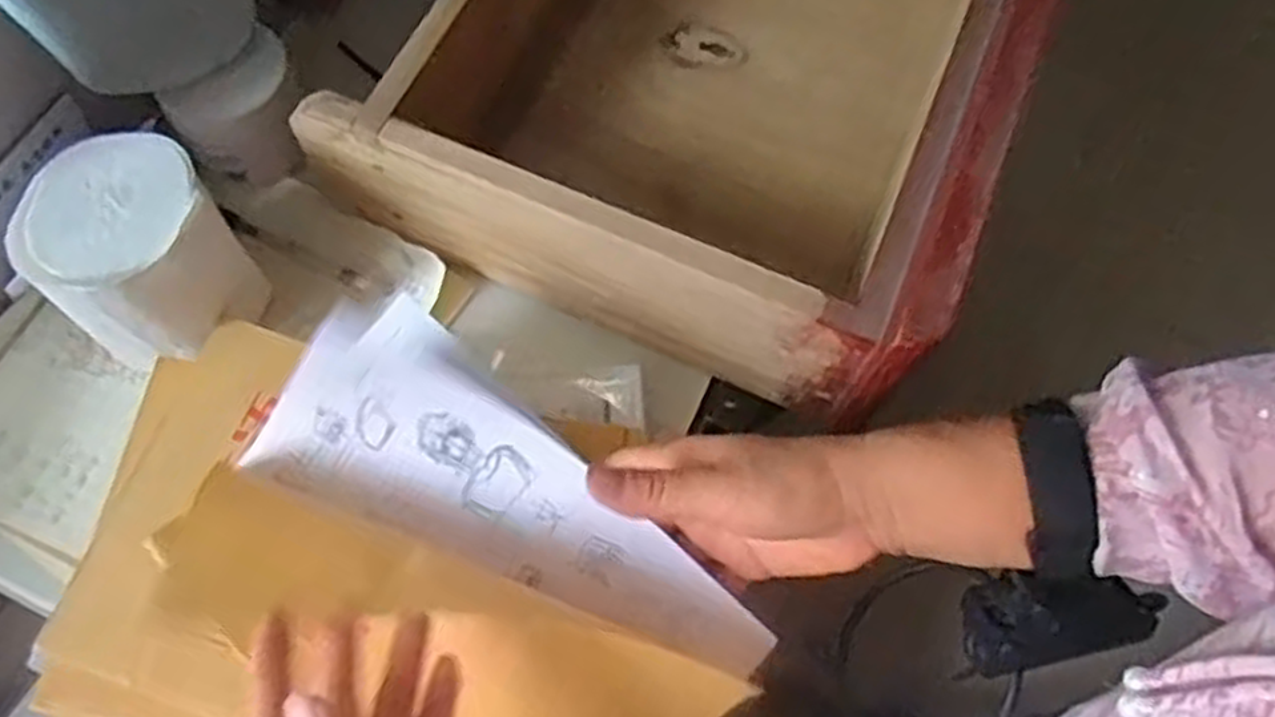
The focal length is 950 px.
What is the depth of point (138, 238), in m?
0.470
